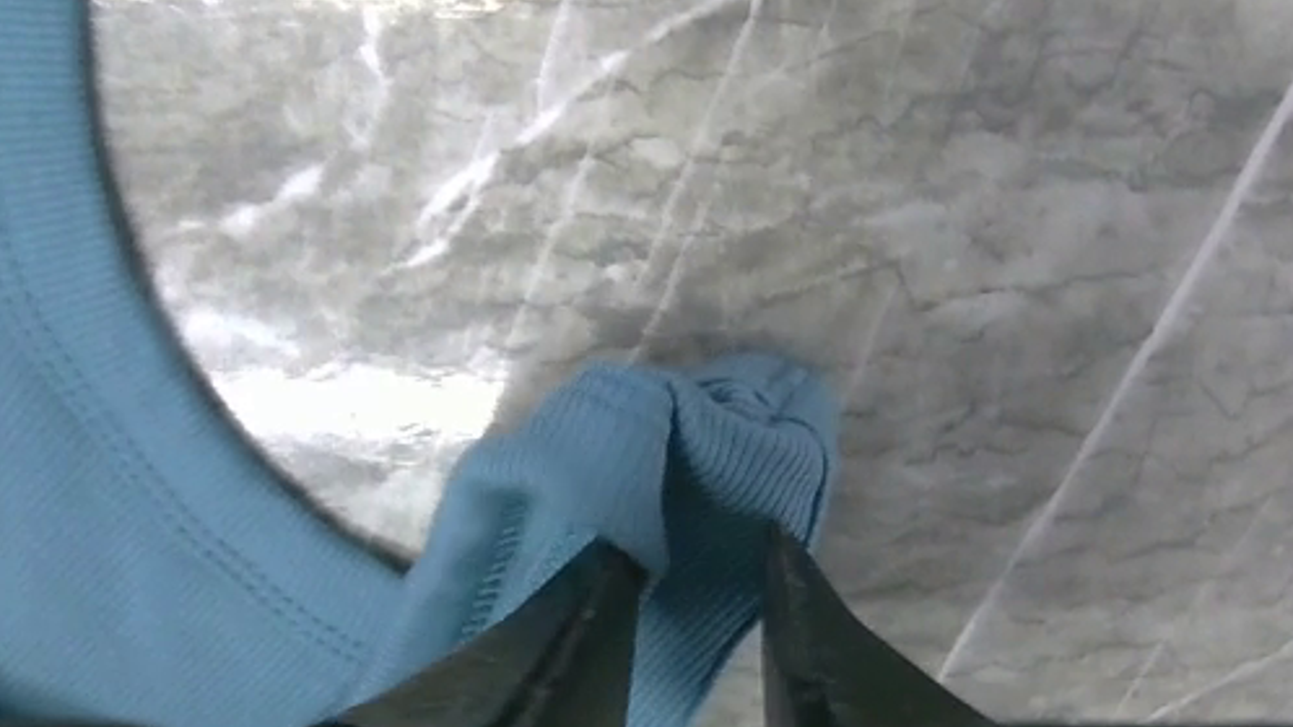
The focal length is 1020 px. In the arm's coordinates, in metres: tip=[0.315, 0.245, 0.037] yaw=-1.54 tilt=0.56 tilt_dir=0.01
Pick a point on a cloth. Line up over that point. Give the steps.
Cloth: at (97, 556)
Spot straight below the gripper: (697, 530)
Gap right in the image ≈ -0.102 m
Gap up in the image ≈ -0.009 m
Image right, in the arm's axes = (cos(yaw), sin(yaw)) = (cos(-1.54), sin(-1.54)) = (0.031, -1.000)
Image up, in the arm's axes = (-sin(yaw), cos(yaw)) = (1.000, 0.031)
Move = gap right * image right + gap up * image up = -0.102 * (0.031, -1.000) + (-0.009) * (1.000, 0.031) = (-0.012, 0.102) m
Target = tip + move = (0.315, 0.245) + (-0.012, 0.102) = (0.303, 0.347) m
Length of the move = sqrt((-0.012)^2 + 0.102^2) = 0.103 m
Lined up before moving (within 0.02 m)? 0.103 >= 0.02, so no
